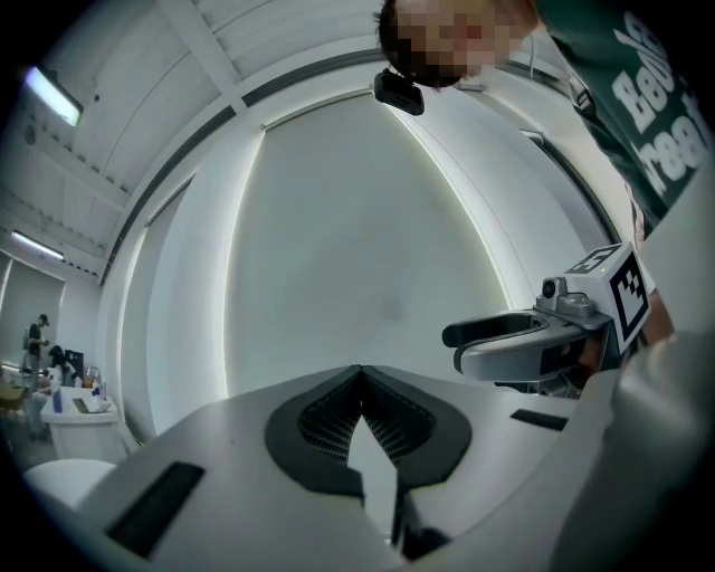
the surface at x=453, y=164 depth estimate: 36.0 centimetres.
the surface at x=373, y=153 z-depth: 50.3 centimetres.
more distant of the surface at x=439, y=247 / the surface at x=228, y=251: The surface at x=228, y=251.
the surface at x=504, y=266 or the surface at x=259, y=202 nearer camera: The surface at x=504, y=266.
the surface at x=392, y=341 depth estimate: 32.6 centimetres.
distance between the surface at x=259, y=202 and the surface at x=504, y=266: 79.5 centimetres.
